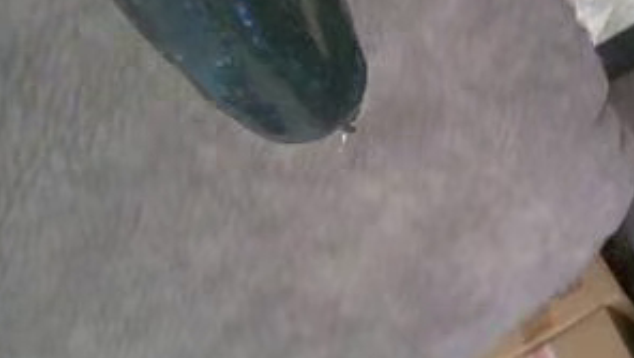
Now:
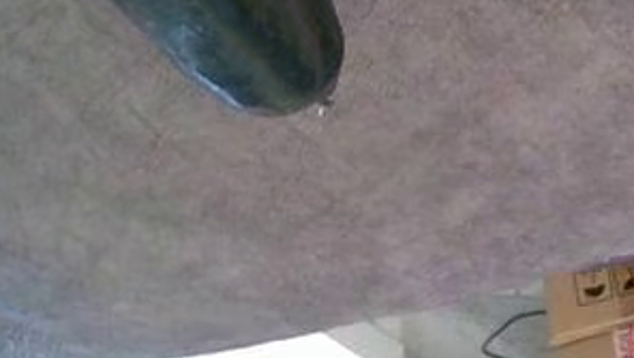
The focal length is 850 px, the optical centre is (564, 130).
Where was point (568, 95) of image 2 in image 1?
[373, 245]
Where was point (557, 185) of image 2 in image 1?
[391, 325]
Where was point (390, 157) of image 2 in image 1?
[207, 354]
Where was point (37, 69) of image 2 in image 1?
out of view
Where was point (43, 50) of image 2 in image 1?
out of view
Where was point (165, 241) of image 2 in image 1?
out of view
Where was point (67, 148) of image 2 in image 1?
out of view
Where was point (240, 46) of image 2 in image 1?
on the gripper
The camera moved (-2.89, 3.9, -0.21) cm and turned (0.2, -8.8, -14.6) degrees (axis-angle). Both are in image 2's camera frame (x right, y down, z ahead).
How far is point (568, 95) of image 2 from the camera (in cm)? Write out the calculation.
Match in image 1: (373, 245)
Lens distortion: small
Without the rotation = (373, 245) rotated by (-0.2, 8.8, 14.6) degrees = (483, 211)
Shift in y = 211 - 95 = 116 px
Pixels from centre = 211 - 130 = 81 px
Depth = (focal length * move down - pixels from centre * move ahead) / shift = (850 * 3.9 - 81 * (-0.21)) / 116 = (3315 - (-17.01)) / 116 = 3332.01 / 116 = 28.7 cm
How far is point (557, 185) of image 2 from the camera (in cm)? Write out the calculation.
Match in image 1: (391, 325)
Lens distortion: small
Without the rotation = (391, 325) rotated by (-0.2, 8.8, 14.6) degrees = (480, 291)
Shift in y = 291 - 185 = 106 px
Pixels from centre = 291 - 130 = 161 px
Depth = (focal length * move down - pixels from centre * move ahead) / shift = (850 * 3.9 - 161 * (-0.21)) / 106 = (3315 - (-33.81)) / 106 = 3348.81 / 106 = 31.6 cm
